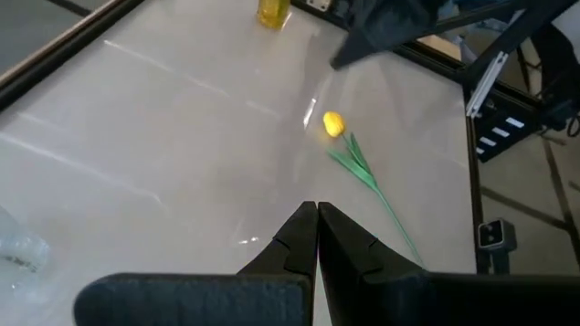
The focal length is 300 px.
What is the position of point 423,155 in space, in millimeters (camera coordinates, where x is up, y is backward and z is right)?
(14, -564, 256)

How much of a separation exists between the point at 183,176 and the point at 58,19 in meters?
1.794

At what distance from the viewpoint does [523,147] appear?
2152mm

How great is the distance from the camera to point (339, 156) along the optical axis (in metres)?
0.504

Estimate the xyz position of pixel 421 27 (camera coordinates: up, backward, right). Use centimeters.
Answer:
(10.8, -23.4, 10.5)

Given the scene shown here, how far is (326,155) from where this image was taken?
500mm

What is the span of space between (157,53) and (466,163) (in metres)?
0.618

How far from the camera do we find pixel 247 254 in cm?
38.0

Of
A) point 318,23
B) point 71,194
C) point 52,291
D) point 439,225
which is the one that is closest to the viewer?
point 52,291

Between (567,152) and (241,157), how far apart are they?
2.906 m

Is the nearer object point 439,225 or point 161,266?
point 161,266

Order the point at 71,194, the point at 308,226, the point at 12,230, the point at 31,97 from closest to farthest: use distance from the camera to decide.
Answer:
1. the point at 308,226
2. the point at 12,230
3. the point at 71,194
4. the point at 31,97

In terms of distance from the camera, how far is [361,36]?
0.802 ft

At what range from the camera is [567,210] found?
1911 millimetres

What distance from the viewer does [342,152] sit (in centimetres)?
51.4

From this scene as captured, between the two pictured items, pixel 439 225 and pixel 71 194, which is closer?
pixel 71 194

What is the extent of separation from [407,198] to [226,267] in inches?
12.46

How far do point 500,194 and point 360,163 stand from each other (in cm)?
178.2

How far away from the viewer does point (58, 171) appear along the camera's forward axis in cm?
36.9

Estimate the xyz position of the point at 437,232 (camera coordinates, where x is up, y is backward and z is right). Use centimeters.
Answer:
(-11.4, -48.0, 24.1)

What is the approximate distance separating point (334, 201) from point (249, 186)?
13.2cm

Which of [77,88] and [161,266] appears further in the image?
[77,88]

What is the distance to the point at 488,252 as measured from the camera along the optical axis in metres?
0.466
